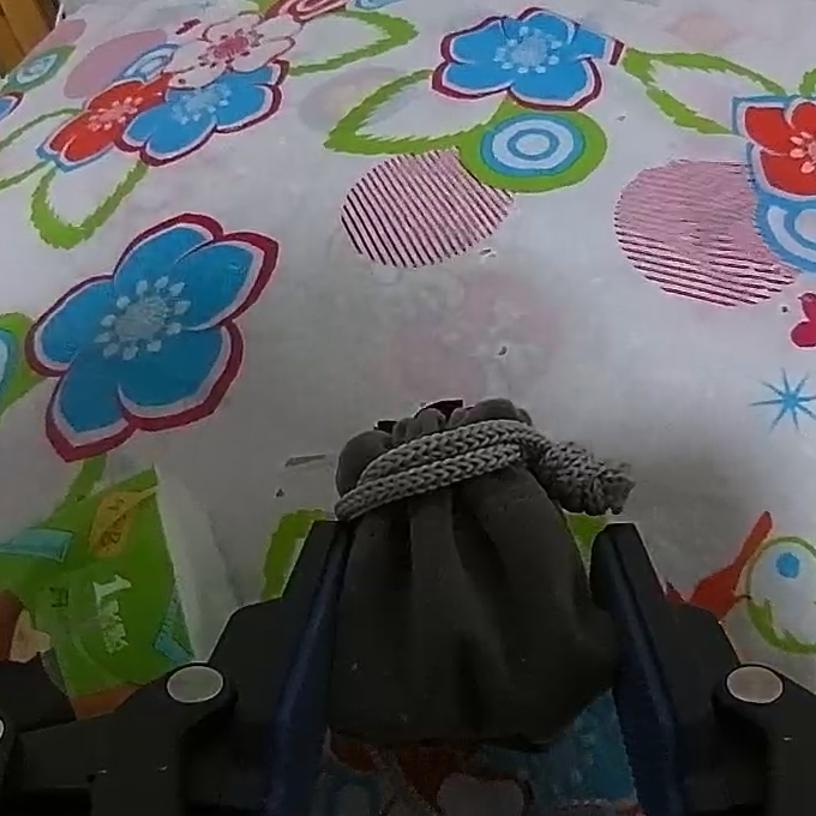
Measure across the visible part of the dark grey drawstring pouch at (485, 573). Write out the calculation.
Physical size ≈ 3.5 cm
Endpoints: (346, 569), (586, 577)
Size in pixels = √((586 - 346)² + (577 - 569)²) = 240 px
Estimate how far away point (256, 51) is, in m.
0.317
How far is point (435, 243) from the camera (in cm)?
21.7
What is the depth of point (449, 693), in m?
0.094
